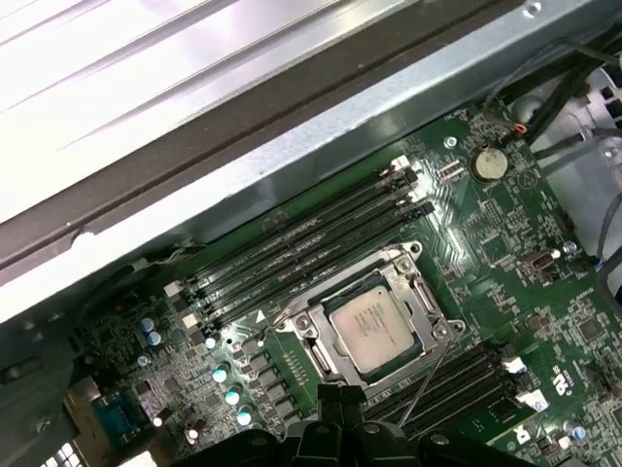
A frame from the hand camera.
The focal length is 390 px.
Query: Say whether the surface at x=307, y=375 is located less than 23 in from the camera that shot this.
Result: yes
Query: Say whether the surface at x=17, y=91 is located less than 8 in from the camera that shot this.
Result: no
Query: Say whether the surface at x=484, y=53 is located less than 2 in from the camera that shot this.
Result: no
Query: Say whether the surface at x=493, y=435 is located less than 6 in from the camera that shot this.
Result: no
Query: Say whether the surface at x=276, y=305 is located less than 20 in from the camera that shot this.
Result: yes
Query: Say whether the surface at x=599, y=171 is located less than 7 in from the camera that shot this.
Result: no
